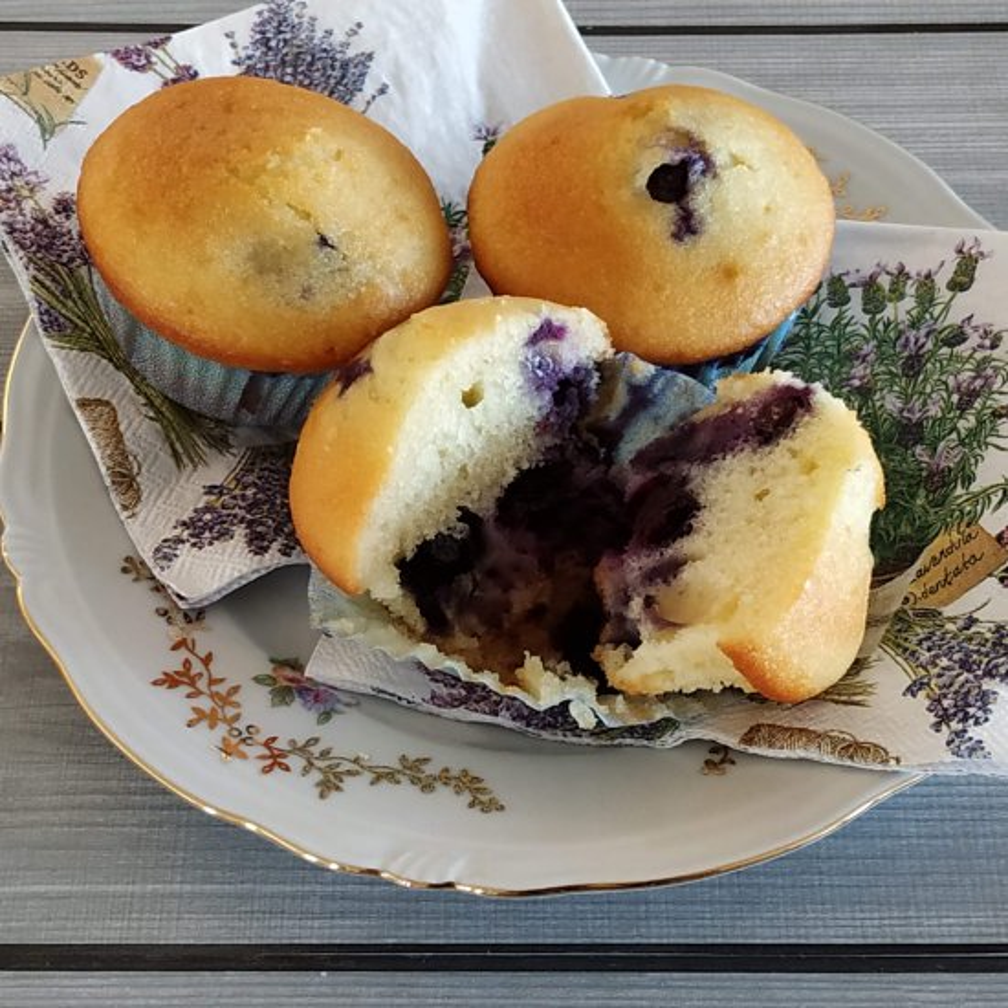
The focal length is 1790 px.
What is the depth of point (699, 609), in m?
0.299
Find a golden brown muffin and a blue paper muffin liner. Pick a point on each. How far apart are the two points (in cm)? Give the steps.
Golden brown muffin: at (261, 224), depth ≈ 32.1 cm
Blue paper muffin liner: at (213, 378), depth ≈ 33.1 cm
Difference in the image plane ≈ 2.9 cm
Depth difference = 33.1 - 32.1 = 1.0 cm
Distance = sqrt(difference in the image plane^2 + depth difference^2) = sqrt(2.9^2 + 1.0^2) = 3.1 cm
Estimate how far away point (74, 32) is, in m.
0.418
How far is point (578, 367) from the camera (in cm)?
31.4
